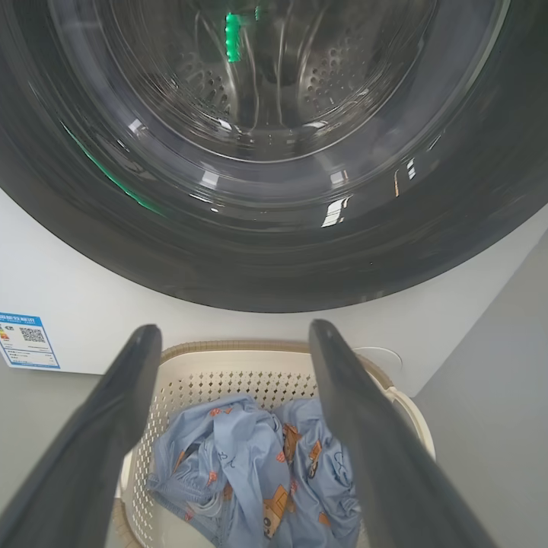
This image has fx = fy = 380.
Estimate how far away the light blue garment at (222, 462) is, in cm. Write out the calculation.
True size ≈ 13.6 cm
Edges: (170, 423), (274, 502)
Size in pixels = √((274 - 170)² + (502 - 423)²) = 131 px
Distance = focal length · true size / size in pixels = 380 · 13.6 / 131 = 39.5 cm
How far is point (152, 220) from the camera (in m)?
0.309
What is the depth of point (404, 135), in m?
0.296
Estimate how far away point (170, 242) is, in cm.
31.8
